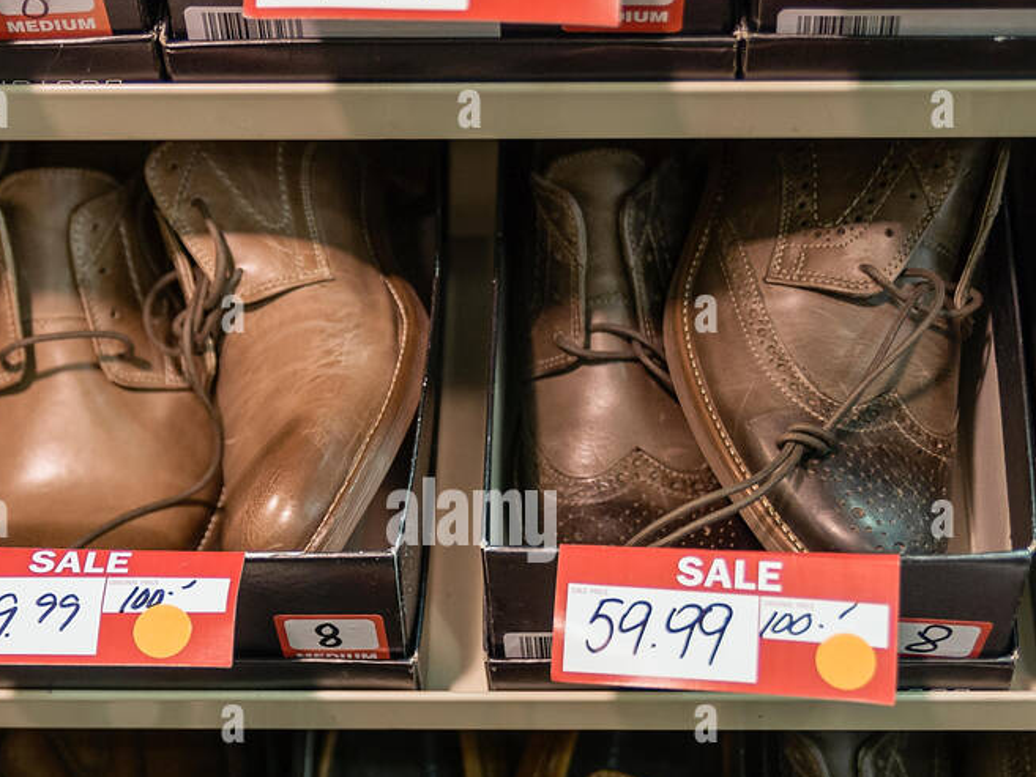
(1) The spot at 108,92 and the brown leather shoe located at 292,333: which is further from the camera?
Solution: brown leather shoe located at 292,333
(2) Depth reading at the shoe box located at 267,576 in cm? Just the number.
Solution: 76.0
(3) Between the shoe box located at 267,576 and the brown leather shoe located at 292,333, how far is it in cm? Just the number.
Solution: 13.1
